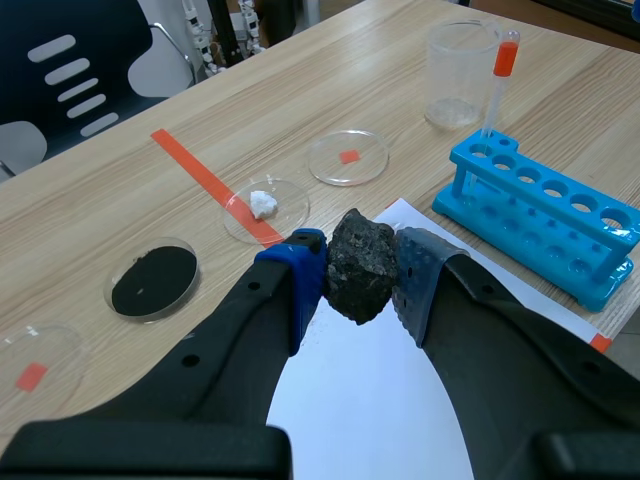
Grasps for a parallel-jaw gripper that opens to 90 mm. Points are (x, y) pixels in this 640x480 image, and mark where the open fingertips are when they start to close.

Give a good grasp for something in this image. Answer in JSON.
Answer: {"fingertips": [[242, 210], [287, 203]]}

